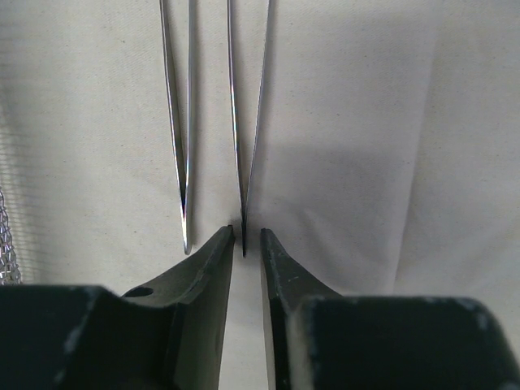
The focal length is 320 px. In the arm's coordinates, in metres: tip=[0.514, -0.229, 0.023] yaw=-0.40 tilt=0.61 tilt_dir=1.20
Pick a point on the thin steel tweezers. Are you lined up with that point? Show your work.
Thin steel tweezers: at (183, 166)
Going straight down, the gripper lands at: (246, 234)
Error right in the image ≈ -0.028 m
Error up in the image ≈ 0.031 m
Image right, in the arm's axes = (cos(yaw), sin(yaw)) = (cos(-0.40), sin(-0.40)) = (0.921, -0.389)
Image up, in the arm's axes = (-sin(yaw), cos(yaw)) = (0.389, 0.921)
Move = error right · image right + error up · image up = -0.028 · (0.921, -0.389) + 0.031 · (0.389, 0.921) = (-0.014, 0.039) m
Goal = tip + move = (0.514, -0.229) + (-0.014, 0.039) = (0.500, -0.190) m
Length of the move = √((-0.014)² + 0.039²) = 0.041 m
Lined up (within 0.02 m)? 0.041 ≥ 0.02, so no
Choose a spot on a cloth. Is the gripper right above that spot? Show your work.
Cloth: at (387, 183)
Going straight down, the gripper lands at: (246, 234)
Error right in the image ≈ 0.062 m
Error up in the image ≈ 0.026 m
Image right, in the arm's axes = (cos(yaw), sin(yaw)) = (cos(-0.40), sin(-0.40)) = (0.921, -0.389)
Image up, in the arm's axes = (-sin(yaw), cos(yaw)) = (0.389, 0.921)
Move = error right · image right + error up · image up = 0.062 · (0.921, -0.389) + 0.026 · (0.389, 0.921) = (0.067, 0.000) m
Goal = tip + move = (0.514, -0.229) + (0.067, 0.000) = (0.581, -0.229) m
Length of the move = √(0.067² + 0.000²) = 0.067 m
Lined up (within 0.02 m)? 0.067 ≥ 0.02, so no
